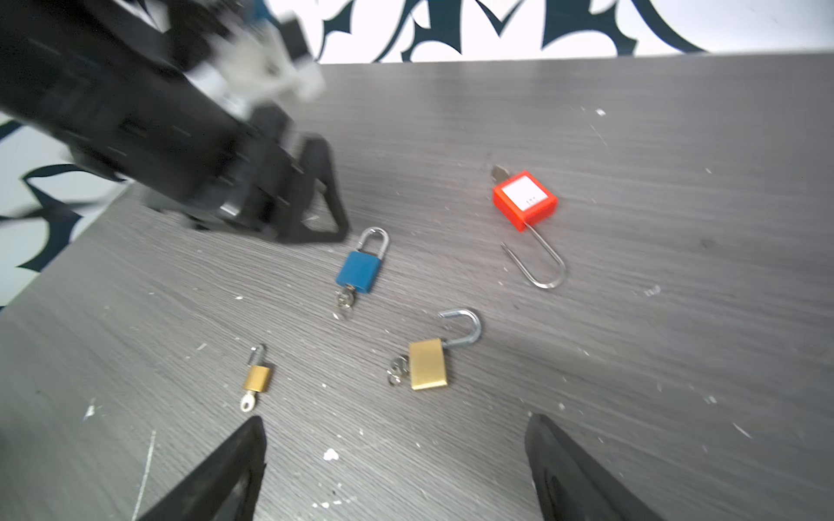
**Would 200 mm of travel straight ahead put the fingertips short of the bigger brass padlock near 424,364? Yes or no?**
no

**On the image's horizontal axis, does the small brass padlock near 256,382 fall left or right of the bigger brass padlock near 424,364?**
left

